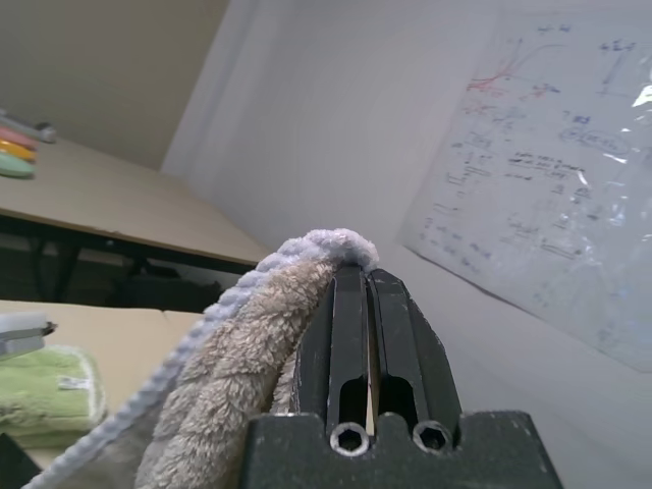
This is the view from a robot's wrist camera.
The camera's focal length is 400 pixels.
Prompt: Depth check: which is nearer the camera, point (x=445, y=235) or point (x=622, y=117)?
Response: point (x=622, y=117)

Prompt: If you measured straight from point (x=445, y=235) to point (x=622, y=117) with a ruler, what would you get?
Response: approx. 56.2 centimeters

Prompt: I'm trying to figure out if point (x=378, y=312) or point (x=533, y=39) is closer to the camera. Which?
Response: point (x=378, y=312)

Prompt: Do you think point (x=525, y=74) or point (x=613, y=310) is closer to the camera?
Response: point (x=613, y=310)

